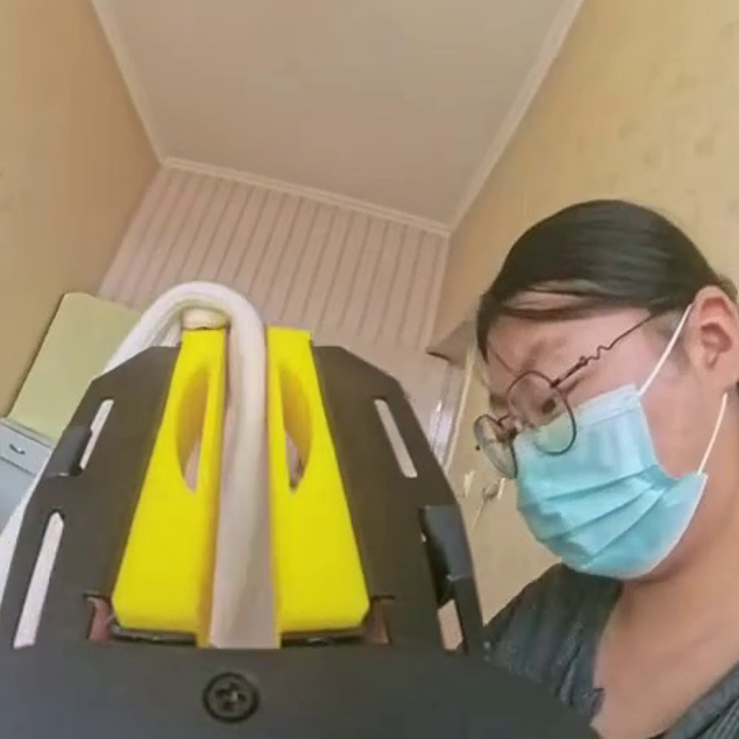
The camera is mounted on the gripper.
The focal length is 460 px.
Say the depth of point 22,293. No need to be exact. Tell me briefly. I'd say 8ft.
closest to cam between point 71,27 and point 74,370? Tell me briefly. The closer one is point 71,27.
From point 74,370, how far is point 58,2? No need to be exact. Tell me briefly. Approximately 8ft.
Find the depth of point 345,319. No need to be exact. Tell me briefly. Around 12ft.
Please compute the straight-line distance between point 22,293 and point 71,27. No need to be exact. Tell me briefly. Close to 6ft.
